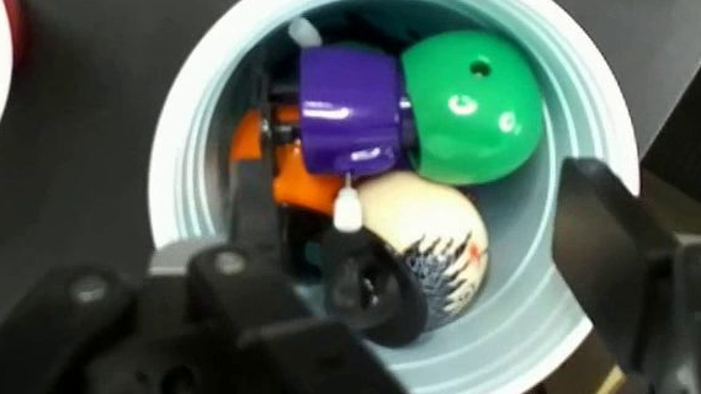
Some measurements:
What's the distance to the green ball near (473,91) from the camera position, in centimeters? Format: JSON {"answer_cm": 18.5}
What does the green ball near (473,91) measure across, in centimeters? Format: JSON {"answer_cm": 2.7}
